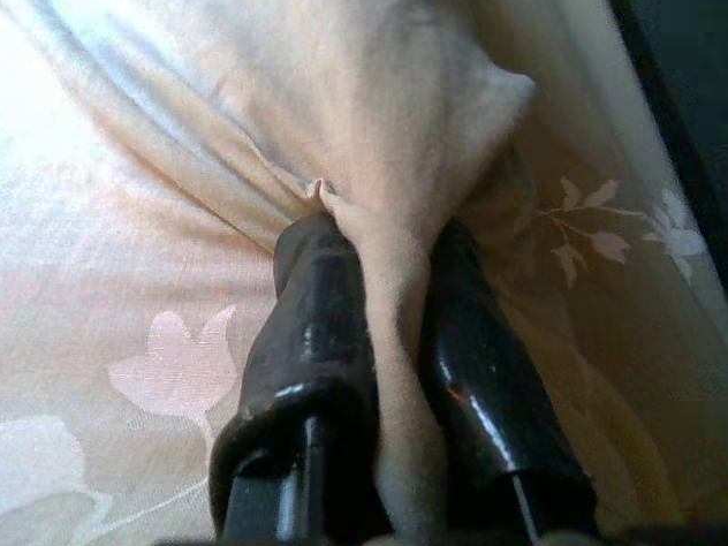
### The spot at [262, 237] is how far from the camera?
3.7in.

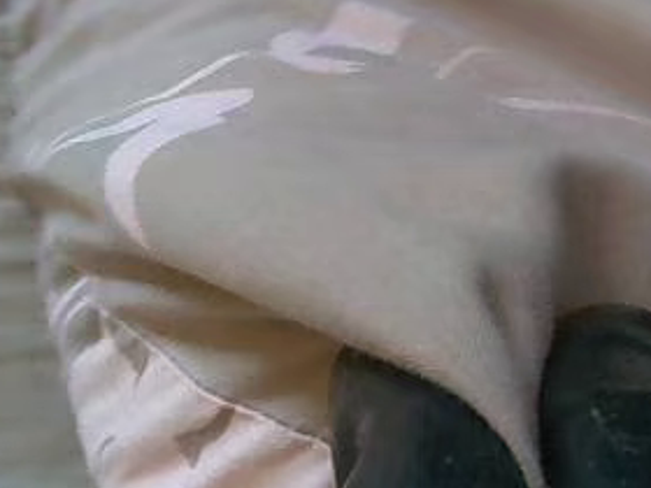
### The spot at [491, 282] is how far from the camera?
3.1in.

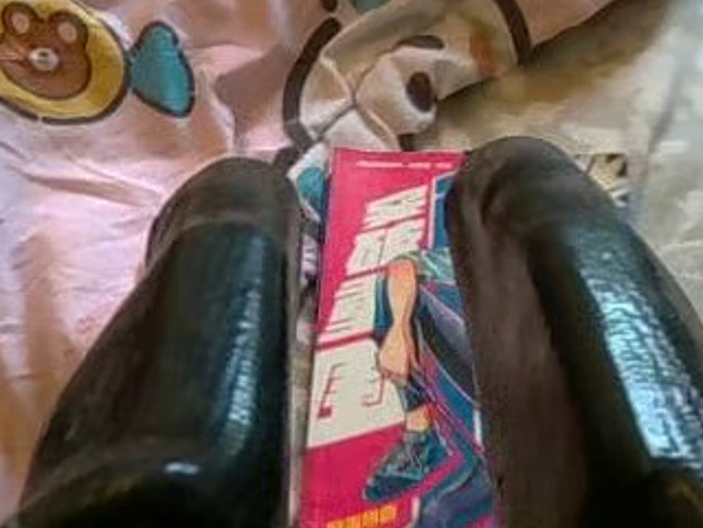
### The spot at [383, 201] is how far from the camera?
16.4in.

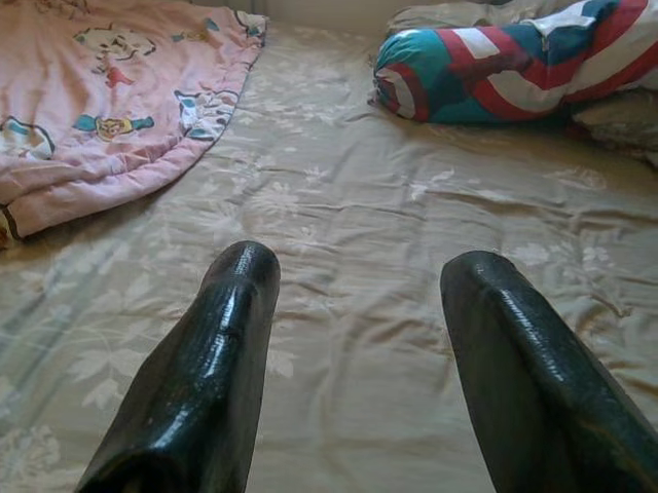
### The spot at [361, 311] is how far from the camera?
20.0in.

